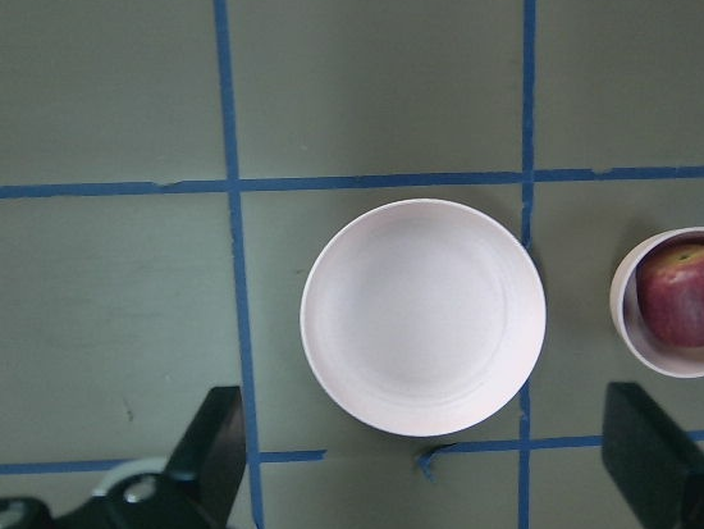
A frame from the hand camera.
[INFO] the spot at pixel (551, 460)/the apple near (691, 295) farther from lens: the spot at pixel (551, 460)
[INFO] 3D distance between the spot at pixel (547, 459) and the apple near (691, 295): 7.7 in
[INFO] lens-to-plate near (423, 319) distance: 19.8 in
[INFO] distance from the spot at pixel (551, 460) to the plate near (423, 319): 7.1 in
